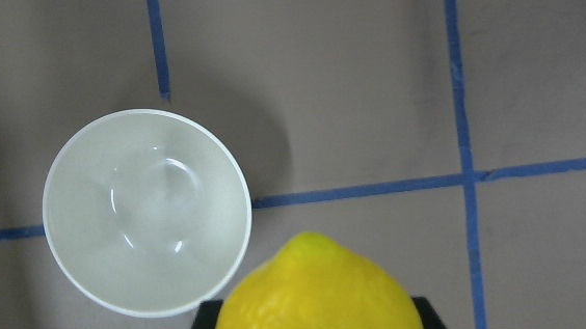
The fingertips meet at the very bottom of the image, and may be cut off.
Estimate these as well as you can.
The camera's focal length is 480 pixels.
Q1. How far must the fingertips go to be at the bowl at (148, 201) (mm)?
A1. 282 mm.

